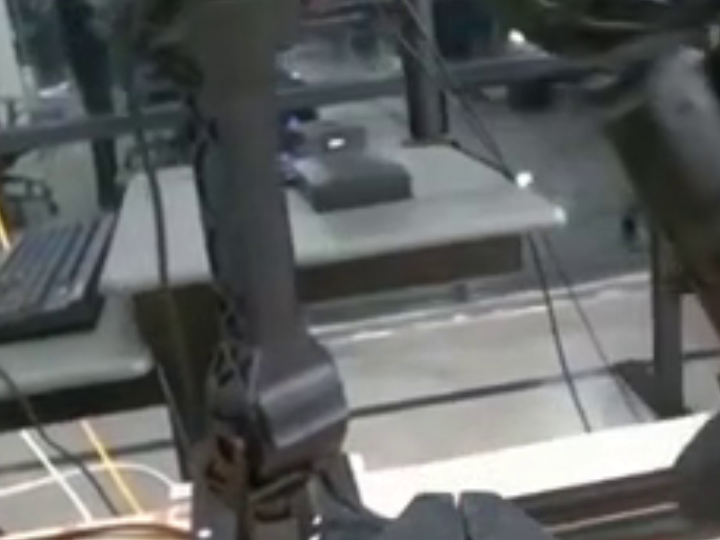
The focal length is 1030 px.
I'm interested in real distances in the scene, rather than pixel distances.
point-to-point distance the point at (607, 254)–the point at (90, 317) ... 2.841 metres.
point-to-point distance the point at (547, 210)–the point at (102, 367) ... 0.459 metres.
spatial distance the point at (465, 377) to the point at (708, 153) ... 2.749 metres.
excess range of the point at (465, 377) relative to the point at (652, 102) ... 2.709 metres.
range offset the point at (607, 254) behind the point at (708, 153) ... 3.290 metres.
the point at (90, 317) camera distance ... 1.058 metres.
